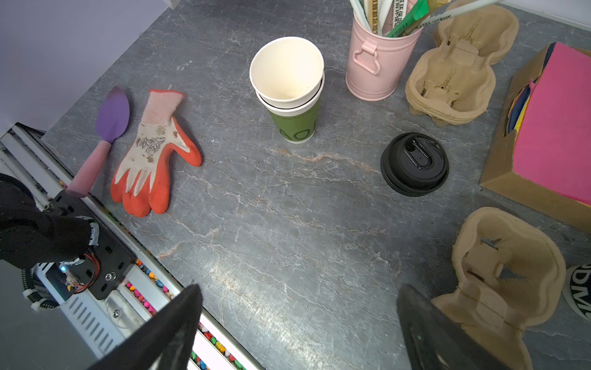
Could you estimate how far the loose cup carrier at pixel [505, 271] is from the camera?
27.6 centimetres from the camera.

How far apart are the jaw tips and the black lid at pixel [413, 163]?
Roughly 26.3 centimetres.

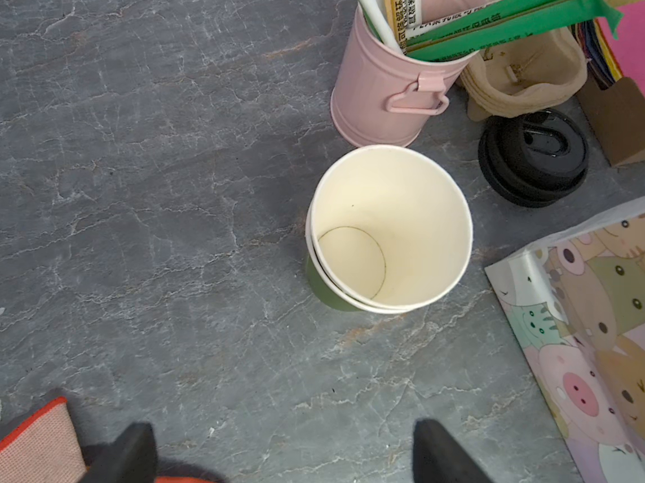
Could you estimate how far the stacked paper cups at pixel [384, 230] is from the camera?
29.1 centimetres from the camera.

